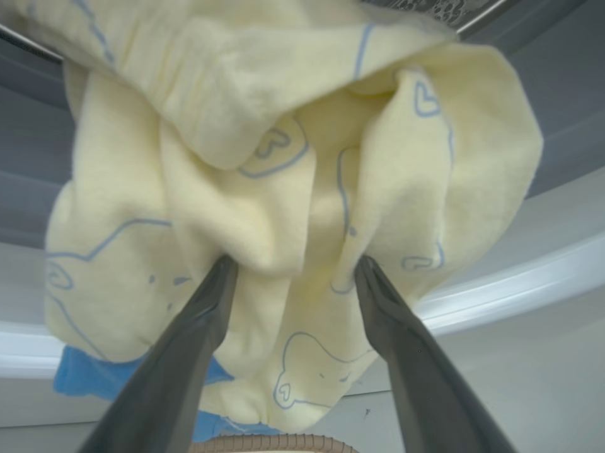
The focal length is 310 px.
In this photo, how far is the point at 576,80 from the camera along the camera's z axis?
9.8 cm

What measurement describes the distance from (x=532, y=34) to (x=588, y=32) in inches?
0.72

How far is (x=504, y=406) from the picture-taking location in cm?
42.8

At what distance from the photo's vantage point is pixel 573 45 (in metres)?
0.103

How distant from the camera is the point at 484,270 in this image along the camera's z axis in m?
0.151

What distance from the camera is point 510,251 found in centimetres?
13.9

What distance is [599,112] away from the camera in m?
0.090

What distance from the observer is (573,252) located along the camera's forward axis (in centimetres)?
14.2

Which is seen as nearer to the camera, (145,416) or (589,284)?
(145,416)

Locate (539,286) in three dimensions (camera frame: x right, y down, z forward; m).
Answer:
(0.117, 0.030, 0.153)

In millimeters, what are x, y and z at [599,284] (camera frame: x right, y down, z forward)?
(141, 28, 144)

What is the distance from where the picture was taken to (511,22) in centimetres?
12.4

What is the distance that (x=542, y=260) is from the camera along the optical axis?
0.146 meters

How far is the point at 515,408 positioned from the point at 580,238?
42.3cm

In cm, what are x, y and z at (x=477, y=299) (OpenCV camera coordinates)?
(9.0, 3.8, 16.1)

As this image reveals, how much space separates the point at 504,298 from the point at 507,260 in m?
0.026

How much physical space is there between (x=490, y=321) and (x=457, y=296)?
0.022 m

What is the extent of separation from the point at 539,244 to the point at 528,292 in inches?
1.30
